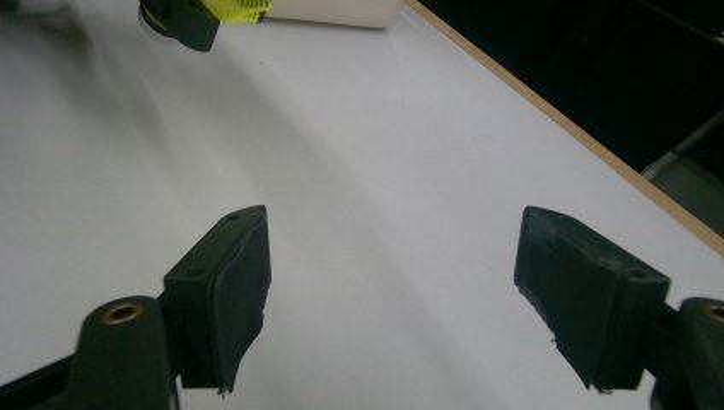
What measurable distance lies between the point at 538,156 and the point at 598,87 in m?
1.478

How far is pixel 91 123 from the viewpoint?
0.662 ft

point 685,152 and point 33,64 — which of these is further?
point 685,152

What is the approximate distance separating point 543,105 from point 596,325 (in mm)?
505

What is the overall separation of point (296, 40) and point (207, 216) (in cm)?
22.7

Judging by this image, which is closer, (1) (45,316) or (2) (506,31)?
(1) (45,316)

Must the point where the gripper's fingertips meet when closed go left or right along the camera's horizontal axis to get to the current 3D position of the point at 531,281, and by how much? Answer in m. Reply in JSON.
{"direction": "right", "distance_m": 0.034}

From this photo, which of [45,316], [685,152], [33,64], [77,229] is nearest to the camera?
[45,316]

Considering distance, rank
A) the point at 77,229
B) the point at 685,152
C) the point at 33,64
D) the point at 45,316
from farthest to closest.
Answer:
the point at 685,152 → the point at 33,64 → the point at 77,229 → the point at 45,316

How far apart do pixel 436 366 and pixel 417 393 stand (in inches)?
0.67

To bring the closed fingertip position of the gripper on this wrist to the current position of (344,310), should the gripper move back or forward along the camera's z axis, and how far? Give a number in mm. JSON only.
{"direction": "forward", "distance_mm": 64}

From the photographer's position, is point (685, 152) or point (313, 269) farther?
point (685, 152)

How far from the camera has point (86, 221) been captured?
0.164m

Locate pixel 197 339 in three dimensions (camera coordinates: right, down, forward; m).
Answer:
(-0.027, 0.022, 0.062)

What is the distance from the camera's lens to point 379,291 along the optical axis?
0.622 feet

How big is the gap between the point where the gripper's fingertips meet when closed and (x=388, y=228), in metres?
0.110

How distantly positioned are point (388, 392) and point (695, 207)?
1.737 m

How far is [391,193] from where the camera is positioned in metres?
0.244

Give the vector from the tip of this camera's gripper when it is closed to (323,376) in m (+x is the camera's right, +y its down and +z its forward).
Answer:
(-0.024, 0.064, 0.040)

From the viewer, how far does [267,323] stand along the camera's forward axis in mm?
160

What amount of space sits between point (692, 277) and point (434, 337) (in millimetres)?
255

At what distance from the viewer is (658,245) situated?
1.022ft

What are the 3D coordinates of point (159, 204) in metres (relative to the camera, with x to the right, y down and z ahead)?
(-0.099, 0.000, 0.182)

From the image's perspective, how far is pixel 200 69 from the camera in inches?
10.54

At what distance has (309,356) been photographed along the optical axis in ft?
0.514

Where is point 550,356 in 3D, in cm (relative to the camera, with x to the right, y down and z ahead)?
(10.1, 8.1, 19.7)

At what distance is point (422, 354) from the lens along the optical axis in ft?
0.570
